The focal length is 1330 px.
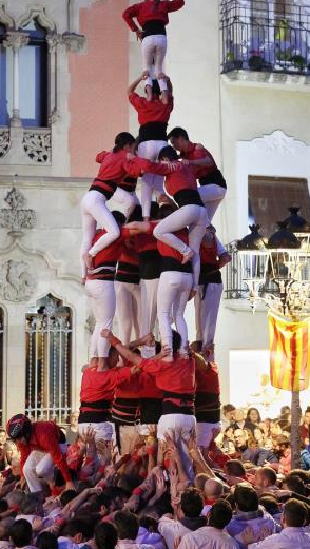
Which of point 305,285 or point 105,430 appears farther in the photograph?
point 305,285

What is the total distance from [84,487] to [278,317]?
8057 mm

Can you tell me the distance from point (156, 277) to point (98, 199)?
101cm

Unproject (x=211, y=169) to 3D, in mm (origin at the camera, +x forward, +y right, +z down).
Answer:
(14107, 598, -1118)

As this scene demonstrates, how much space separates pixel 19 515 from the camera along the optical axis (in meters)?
10.2

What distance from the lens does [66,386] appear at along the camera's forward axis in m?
22.0

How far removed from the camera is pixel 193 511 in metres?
9.25

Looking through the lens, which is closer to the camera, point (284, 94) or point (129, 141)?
point (129, 141)

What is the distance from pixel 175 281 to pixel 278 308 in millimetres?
6336

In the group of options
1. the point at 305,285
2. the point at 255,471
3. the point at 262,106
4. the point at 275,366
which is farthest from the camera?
the point at 262,106

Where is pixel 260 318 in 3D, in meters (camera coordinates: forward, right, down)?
(23.18, 1.84, 0.77)

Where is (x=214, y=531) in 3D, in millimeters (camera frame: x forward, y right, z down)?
(8805, 393, 1698)

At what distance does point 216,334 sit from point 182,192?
9.93m

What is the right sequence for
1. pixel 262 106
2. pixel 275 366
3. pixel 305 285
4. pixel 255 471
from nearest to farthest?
pixel 255 471
pixel 305 285
pixel 275 366
pixel 262 106

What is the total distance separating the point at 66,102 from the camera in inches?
878

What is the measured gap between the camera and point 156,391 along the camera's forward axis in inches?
545

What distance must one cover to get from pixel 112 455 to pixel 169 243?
2.42m

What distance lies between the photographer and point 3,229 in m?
21.7

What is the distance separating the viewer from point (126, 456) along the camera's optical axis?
13.5 m

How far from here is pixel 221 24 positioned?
23179mm

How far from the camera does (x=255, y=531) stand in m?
9.34

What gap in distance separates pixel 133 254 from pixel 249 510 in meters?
5.04

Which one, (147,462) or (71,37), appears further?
(71,37)
